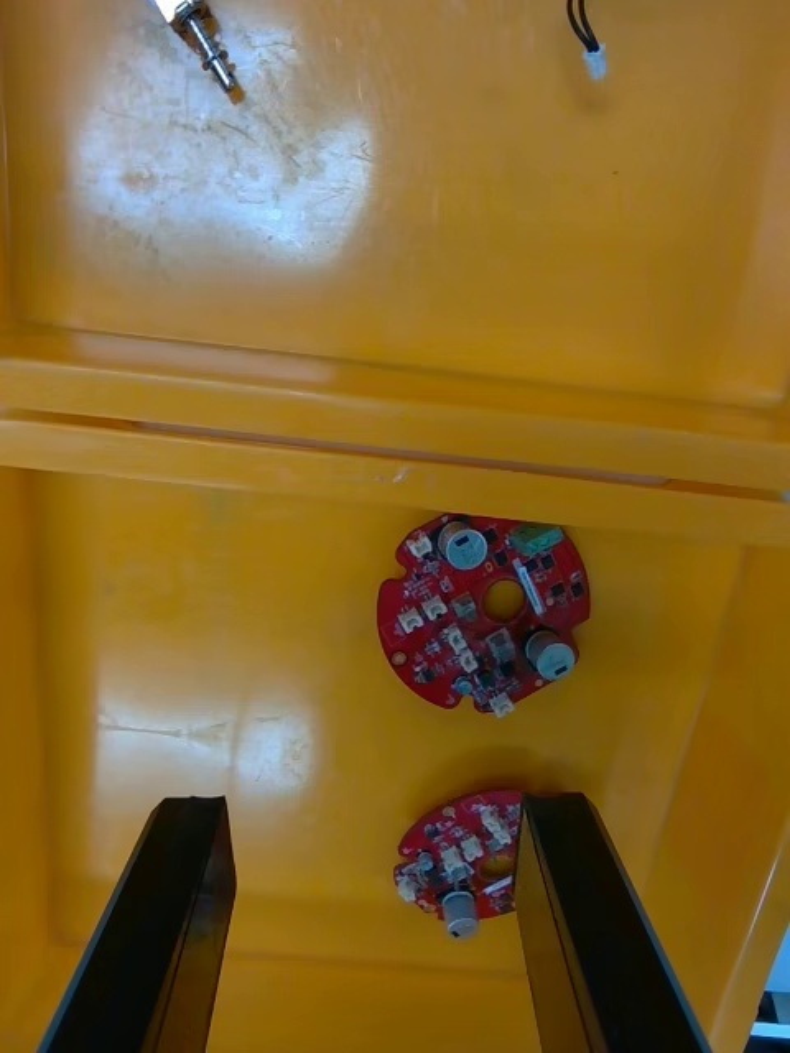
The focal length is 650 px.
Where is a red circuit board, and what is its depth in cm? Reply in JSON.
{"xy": [428, 627], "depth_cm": 26.4}
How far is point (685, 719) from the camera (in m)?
0.30
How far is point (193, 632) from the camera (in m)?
0.28
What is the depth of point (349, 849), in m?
0.32
